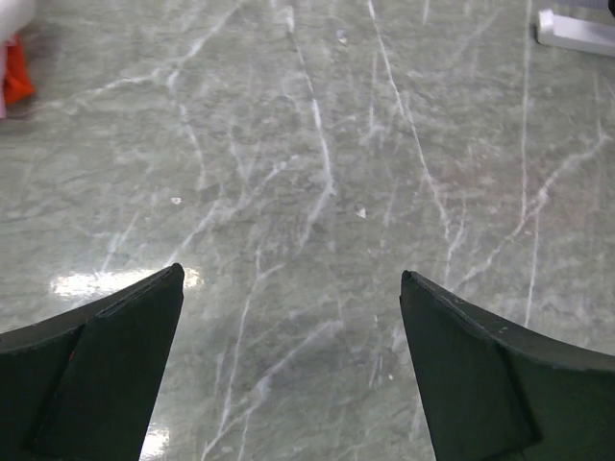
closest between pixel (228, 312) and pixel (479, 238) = pixel (228, 312)
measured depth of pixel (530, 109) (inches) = 18.1
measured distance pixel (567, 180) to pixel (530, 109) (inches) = 3.8
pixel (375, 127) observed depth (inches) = 15.7
